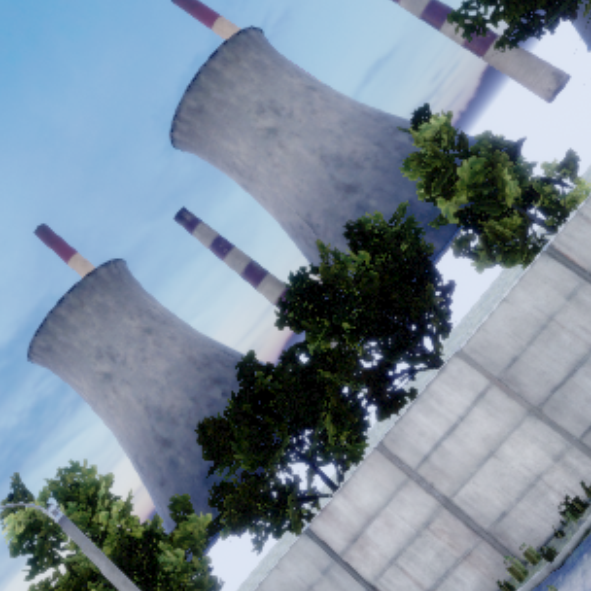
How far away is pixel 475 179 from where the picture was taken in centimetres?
1782

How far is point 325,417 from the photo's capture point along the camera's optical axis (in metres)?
19.8

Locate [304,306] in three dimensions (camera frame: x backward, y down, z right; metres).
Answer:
(-19.17, 0.13, 0.18)

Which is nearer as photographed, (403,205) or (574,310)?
(574,310)

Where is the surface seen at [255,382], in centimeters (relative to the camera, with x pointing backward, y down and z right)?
(-2133, 259, -141)

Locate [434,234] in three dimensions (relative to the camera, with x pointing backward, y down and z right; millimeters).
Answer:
(-81164, -8546, 17302)

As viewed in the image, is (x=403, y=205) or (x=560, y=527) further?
(x=403, y=205)

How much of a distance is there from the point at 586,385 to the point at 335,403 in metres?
6.85

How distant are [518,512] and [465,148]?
31.0 feet

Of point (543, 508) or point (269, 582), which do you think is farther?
point (269, 582)

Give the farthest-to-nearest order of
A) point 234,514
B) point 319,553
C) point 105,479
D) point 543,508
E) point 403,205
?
point 105,479, point 403,205, point 234,514, point 319,553, point 543,508

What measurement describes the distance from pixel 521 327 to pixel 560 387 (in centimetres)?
140

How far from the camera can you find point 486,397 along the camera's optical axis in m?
14.5

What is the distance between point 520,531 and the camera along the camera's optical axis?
49.4 ft

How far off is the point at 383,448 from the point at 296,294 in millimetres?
5667

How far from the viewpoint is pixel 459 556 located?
613 inches

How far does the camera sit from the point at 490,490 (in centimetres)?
1501

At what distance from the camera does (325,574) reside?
16613 millimetres

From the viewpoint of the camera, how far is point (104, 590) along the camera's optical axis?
19.5 m

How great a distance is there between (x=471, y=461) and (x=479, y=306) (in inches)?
971

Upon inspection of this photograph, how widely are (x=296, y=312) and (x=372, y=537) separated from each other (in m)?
6.06

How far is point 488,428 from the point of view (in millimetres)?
14659

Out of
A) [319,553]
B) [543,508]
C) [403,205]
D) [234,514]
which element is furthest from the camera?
[403,205]
